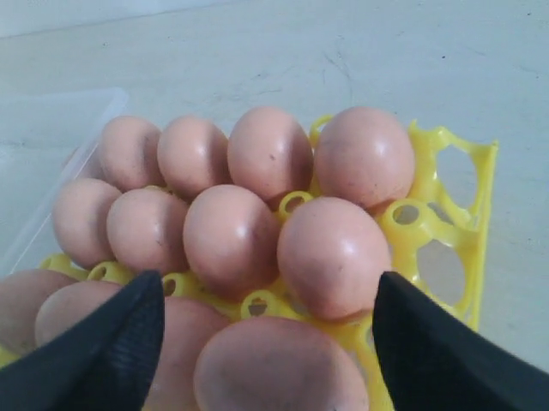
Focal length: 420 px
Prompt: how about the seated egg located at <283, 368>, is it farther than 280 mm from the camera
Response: Nope

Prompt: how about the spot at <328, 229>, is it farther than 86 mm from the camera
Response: Yep

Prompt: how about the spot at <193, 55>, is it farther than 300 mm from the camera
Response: Yep

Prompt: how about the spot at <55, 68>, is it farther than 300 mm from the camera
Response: Yep

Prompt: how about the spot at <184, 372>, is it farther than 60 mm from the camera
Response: Yep

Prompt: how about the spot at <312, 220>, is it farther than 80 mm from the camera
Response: Yep

